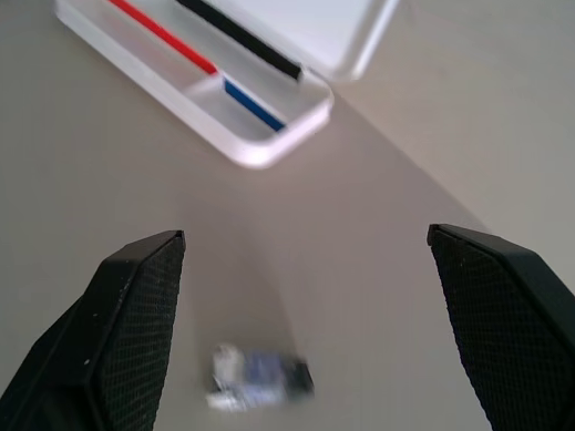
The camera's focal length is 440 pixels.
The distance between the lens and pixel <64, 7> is 11 in.
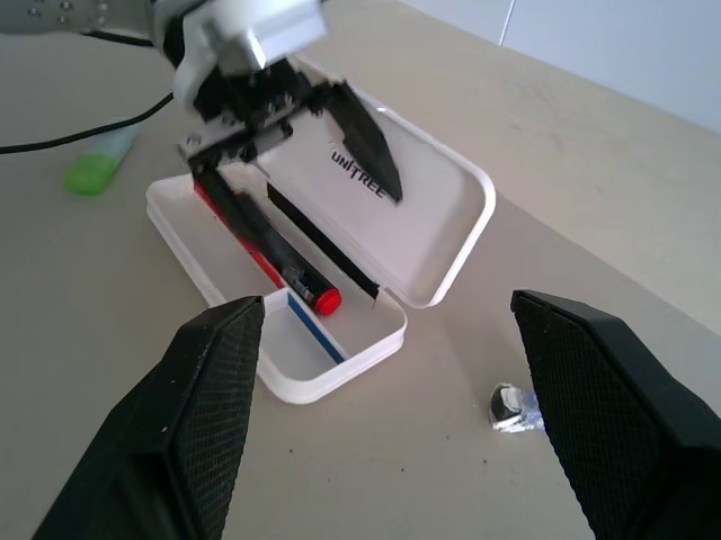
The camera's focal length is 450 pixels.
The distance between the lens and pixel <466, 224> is 9 in.
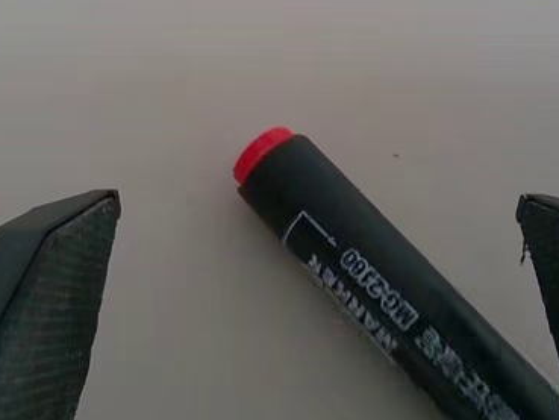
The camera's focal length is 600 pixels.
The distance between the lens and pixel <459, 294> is 4 in.
